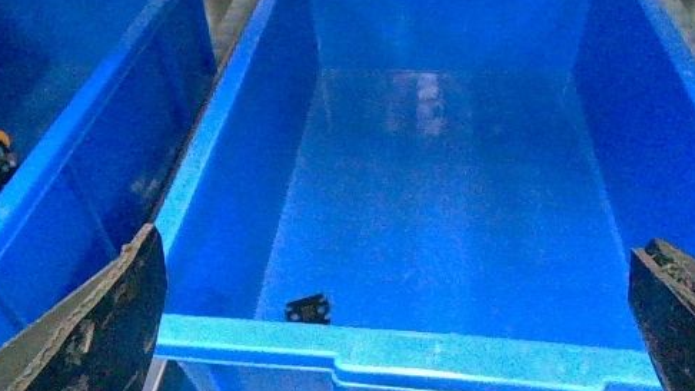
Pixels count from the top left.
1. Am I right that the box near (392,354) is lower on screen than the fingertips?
yes
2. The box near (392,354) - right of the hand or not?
yes
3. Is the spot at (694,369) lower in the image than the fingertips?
yes
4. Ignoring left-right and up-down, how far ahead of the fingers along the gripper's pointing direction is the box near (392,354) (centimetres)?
10.0 cm
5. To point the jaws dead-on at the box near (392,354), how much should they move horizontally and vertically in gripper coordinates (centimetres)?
right: 1.2 cm, then down: 15.2 cm
